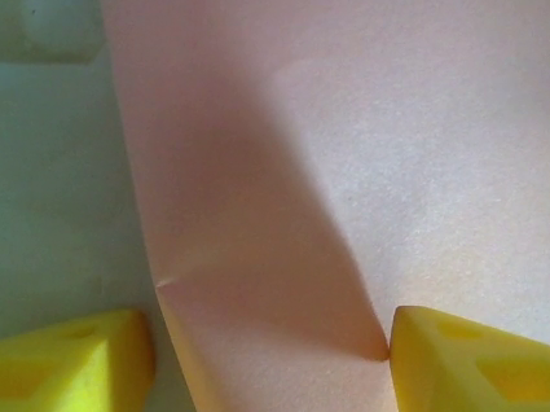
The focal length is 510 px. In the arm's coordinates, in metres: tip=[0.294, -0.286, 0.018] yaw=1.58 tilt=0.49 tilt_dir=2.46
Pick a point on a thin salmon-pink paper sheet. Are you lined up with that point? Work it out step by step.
Thin salmon-pink paper sheet: pixel (363, 22)
Spot straight below the gripper: (257, 320)
Gap right in the image ~ 0.021 m
Gap up in the image ~ 0.058 m
Image right, in the arm's axes = (cos(yaw), sin(yaw)) = (cos(1.58), sin(1.58)) = (-0.009, 1.000)
Image up, in the arm's axes = (-sin(yaw), cos(yaw)) = (-1.000, -0.009)
Move = gap right * image right + gap up * image up = 0.021 * (-0.009, 1.000) + 0.058 * (-1.000, -0.009) = (-0.058, 0.020) m
New position = tip + move = (0.294, -0.286) + (-0.058, 0.020) = (0.236, -0.266) m
Length of the move = sqrt((-0.058)**2 + 0.020**2) = 0.061 m
Lined up (within 0.02 m)? 0.061 >= 0.02, so no
